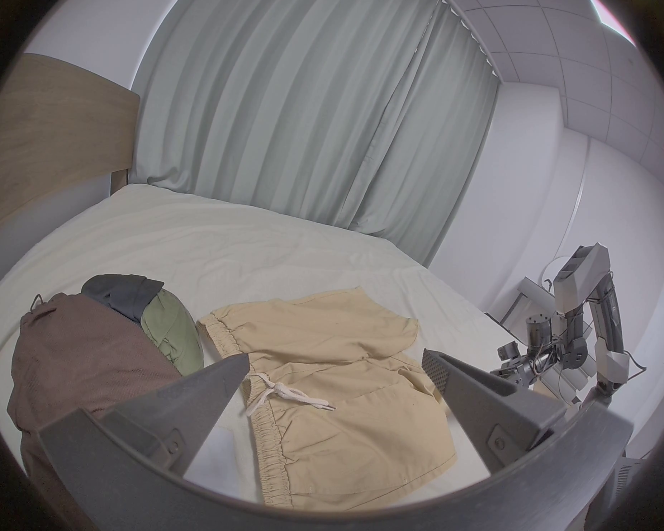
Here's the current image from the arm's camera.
**Question:** Compare the depth of the point at column 307, row 357 and the point at column 212, row 299; which is closer to the camera?
**Answer:** point at column 307, row 357

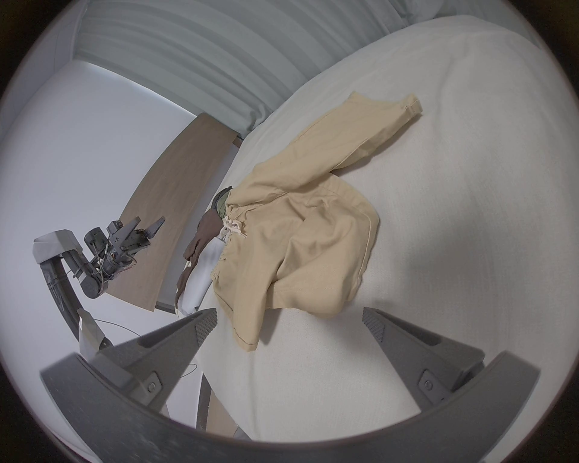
**Question:** Compare the depth of the point at column 252, row 215 and the point at column 414, row 241; which is closer to the camera?
**Answer:** point at column 414, row 241

